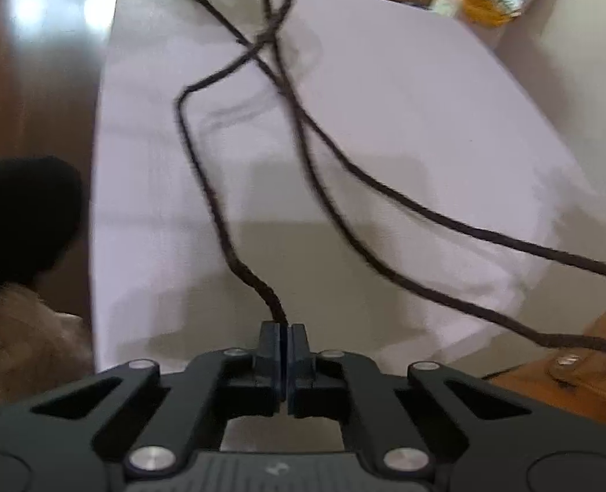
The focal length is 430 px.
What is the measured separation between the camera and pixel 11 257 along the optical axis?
35.7 cm

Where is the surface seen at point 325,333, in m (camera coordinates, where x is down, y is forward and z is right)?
(0.038, 0.187, 0.010)

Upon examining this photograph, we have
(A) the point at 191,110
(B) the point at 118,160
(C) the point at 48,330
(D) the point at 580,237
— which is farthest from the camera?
(C) the point at 48,330

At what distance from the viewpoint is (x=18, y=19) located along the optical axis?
1.311 meters

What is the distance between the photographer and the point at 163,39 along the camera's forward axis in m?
0.279

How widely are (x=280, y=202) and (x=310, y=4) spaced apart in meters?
0.258

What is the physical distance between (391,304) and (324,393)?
0.369 ft

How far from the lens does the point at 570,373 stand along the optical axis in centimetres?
12.8

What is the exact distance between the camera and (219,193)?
0.704ft

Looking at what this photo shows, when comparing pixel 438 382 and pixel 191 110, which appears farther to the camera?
pixel 191 110

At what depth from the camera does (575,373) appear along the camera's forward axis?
0.127 meters

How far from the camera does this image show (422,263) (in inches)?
8.86

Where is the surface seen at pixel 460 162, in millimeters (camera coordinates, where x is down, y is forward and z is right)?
(-58, 287, 111)

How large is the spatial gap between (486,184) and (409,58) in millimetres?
153

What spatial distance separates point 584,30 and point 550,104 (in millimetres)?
370

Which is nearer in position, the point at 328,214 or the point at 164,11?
the point at 328,214

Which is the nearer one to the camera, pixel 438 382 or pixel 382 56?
pixel 438 382

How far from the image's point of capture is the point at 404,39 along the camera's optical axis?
0.383m

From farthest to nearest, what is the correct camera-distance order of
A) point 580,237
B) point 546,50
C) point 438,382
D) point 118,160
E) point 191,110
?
point 546,50, point 580,237, point 191,110, point 118,160, point 438,382

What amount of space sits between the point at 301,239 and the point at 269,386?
0.121 meters

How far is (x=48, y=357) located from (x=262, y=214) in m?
0.354

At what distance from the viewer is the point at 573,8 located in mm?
1298

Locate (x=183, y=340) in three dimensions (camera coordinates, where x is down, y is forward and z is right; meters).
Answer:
(0.038, 0.167, -0.048)
